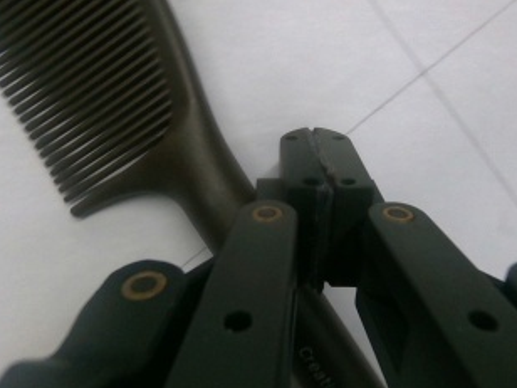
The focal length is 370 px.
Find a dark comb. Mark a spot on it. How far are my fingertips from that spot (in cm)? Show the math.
Where the fingertips would meet: at (303, 179), depth ≈ 10.8 cm
Dark comb: at (83, 54), depth ≈ 9.7 cm
Forward = object depth − fingertip depth = 9.7 − 10.8 = -1.1 cm
Right of the fingertips ≈ -6.0 cm
Down from the fingertips ≈ -3.3 cm
Distance = √(forward² + right² + down²) = √((-1.1)² + (-6.0)² + (-3.3)²) = 6.9 cm
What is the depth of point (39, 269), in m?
0.098
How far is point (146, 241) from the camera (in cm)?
10.2
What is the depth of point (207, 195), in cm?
8.9
